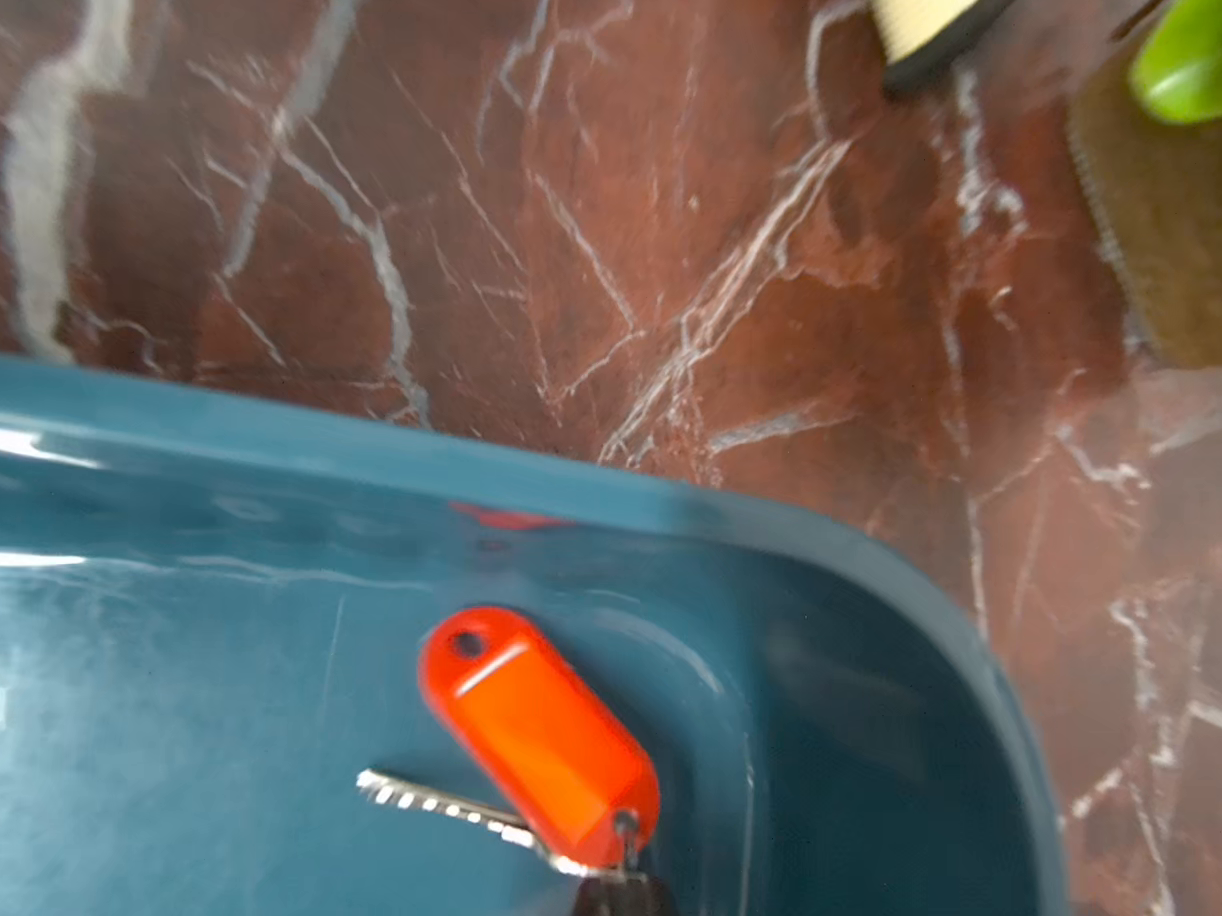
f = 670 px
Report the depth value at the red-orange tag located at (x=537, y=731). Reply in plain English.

From where the picture was taken, the red-orange tag located at (x=537, y=731) is about 4.6in away.

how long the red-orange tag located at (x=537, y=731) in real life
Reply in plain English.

The real-world length of the red-orange tag located at (x=537, y=731) comes to approximately 2.0in.

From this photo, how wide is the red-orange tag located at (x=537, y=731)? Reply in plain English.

A gripper closing on the red-orange tag located at (x=537, y=731) needs an opening of about 0.9in.

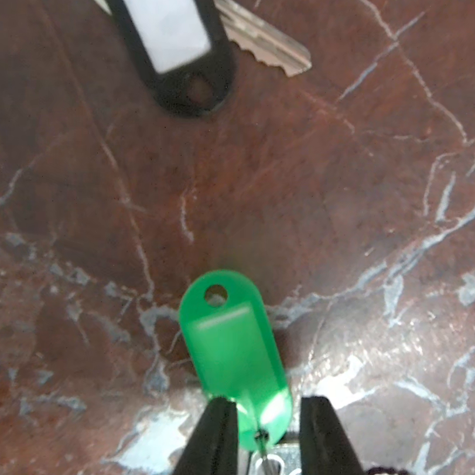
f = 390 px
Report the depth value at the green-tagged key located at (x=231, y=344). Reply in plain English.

From where the picture was taken, the green-tagged key located at (x=231, y=344) is about 4.1in away.

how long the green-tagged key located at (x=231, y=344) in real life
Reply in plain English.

The real-world length of the green-tagged key located at (x=231, y=344) comes to approximately 2.0in.

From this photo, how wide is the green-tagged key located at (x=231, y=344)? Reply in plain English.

A gripper closing on the green-tagged key located at (x=231, y=344) needs an opening of about 0.9in.

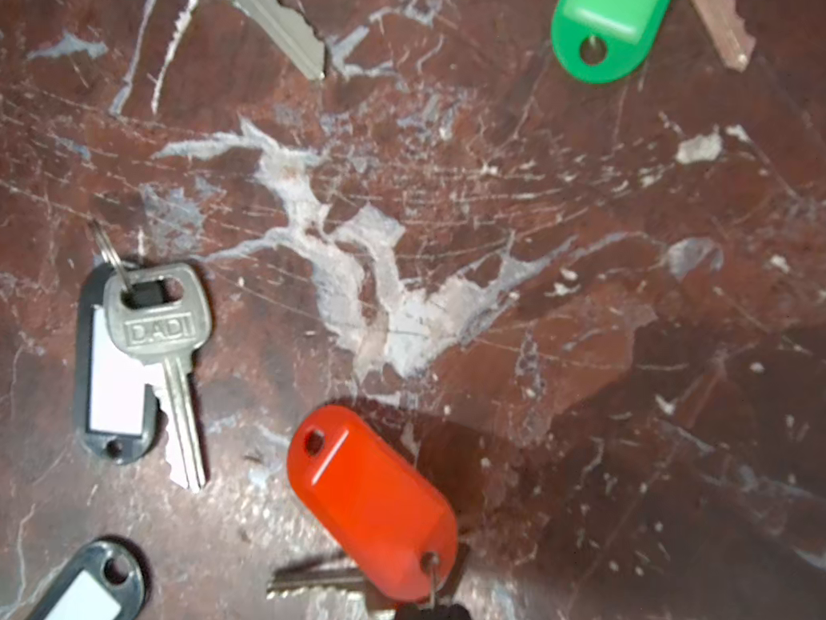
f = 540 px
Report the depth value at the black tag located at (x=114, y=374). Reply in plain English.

From where the picture was taken, the black tag located at (x=114, y=374) is about 5.4in away.

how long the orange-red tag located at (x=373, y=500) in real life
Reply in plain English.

The real-world length of the orange-red tag located at (x=373, y=500) comes to approximately 1.7in.

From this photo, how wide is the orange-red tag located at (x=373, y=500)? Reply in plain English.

A gripper closing on the orange-red tag located at (x=373, y=500) needs an opening of about 0.9in.

